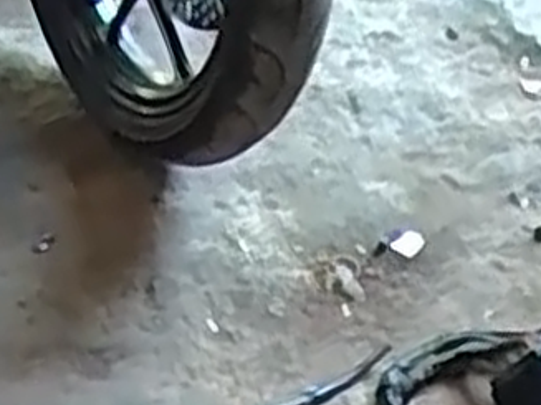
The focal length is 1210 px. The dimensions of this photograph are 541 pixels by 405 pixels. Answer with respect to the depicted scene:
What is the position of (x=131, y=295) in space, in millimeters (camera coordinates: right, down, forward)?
(-123, 83, 1081)

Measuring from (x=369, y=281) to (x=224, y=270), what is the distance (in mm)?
135

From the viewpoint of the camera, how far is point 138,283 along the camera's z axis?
3.592 feet

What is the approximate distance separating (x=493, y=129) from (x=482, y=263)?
0.658 ft

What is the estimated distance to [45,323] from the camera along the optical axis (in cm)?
104.8

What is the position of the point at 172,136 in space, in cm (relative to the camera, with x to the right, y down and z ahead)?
(-8.7, -5.9, 108.9)

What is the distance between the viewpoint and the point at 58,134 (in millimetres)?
1226

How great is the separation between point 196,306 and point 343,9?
50.0 cm

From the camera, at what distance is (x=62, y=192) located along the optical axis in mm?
1170

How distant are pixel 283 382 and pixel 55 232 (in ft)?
0.838

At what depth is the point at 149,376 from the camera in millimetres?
1016

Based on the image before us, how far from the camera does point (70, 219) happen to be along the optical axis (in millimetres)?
1148

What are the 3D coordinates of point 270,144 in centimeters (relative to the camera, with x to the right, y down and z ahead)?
(-0.2, -5.8, 124.7)

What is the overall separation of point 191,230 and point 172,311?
99 millimetres

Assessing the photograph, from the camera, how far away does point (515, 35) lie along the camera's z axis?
1.440m

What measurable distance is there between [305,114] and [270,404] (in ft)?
1.247

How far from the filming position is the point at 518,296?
114.8 cm

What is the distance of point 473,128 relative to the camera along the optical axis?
132.6 centimetres
